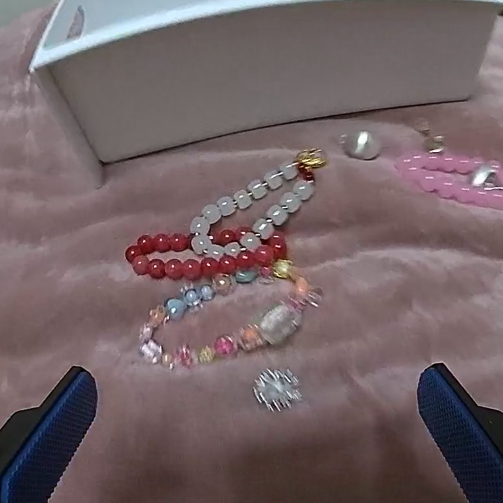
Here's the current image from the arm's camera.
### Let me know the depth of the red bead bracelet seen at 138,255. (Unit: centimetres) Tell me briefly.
The red bead bracelet seen at 138,255 sits about 21.3 cm away.

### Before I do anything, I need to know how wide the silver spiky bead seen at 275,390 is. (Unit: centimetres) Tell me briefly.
Somewhere near 2.0 cm.

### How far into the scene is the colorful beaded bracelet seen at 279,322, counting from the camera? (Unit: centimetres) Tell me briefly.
I'd estimate 18.9 cm.

